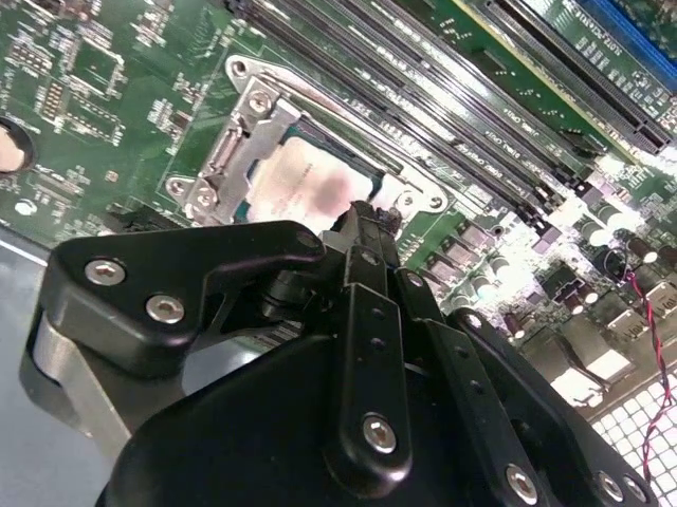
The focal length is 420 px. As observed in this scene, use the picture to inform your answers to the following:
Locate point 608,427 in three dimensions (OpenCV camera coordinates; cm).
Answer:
(12.1, 7.9, 18.5)

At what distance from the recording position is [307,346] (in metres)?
0.082

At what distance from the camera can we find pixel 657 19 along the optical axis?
12.8 cm

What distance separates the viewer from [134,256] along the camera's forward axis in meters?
0.076

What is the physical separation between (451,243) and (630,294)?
88 millimetres

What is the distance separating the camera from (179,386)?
2.75 inches

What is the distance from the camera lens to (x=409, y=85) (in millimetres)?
153

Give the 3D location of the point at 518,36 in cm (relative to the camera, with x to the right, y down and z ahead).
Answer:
(6.2, -7.3, 14.1)

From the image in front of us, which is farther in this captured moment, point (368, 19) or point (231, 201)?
point (231, 201)

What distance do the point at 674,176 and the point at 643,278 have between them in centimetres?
4.6

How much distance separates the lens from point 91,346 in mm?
67

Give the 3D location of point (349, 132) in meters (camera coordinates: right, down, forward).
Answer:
(0.005, -0.046, 0.161)

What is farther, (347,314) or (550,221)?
(550,221)

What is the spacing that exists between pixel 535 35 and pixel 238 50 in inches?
4.03

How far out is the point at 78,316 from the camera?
65 millimetres

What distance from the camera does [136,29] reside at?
147mm

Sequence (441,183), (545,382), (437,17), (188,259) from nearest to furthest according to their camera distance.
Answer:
(188,259) → (545,382) → (437,17) → (441,183)

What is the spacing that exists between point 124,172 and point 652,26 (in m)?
0.197

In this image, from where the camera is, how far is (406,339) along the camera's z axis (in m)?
0.106

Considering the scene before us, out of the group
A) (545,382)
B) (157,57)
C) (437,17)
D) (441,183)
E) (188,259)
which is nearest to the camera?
(188,259)

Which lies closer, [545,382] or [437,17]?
[545,382]

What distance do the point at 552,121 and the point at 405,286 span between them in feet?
0.280

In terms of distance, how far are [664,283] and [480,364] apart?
0.140 meters
